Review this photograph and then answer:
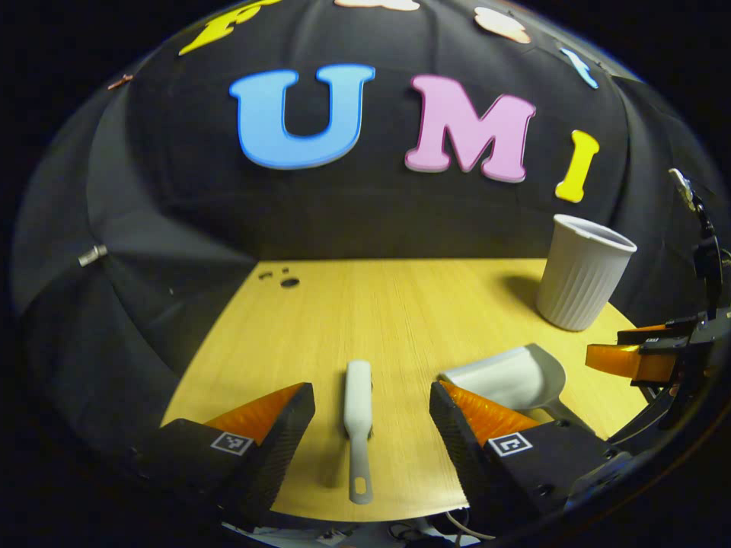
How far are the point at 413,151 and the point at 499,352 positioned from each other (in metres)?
0.503

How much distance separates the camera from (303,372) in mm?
362

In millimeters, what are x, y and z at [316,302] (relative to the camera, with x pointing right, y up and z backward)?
(-113, -74, -546)

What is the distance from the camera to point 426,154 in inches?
18.66

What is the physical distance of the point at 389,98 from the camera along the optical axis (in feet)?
1.259

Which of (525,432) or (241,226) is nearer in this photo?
(525,432)

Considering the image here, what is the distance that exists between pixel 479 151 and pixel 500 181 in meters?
0.107

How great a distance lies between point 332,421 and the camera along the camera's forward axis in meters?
0.279

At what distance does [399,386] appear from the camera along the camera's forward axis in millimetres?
334

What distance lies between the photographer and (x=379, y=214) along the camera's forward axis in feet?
1.970

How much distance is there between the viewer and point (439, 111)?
15.67 inches

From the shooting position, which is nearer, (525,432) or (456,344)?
(525,432)

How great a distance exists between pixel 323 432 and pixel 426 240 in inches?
22.81

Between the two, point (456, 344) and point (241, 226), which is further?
point (241, 226)

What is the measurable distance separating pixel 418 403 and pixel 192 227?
2.371ft

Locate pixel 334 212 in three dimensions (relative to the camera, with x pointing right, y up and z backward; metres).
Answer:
(-0.077, 0.174, -0.588)

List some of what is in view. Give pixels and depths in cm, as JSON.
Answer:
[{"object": "broom", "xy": [359, 403], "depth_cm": 24.9}]

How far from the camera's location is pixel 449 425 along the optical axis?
0.094 meters
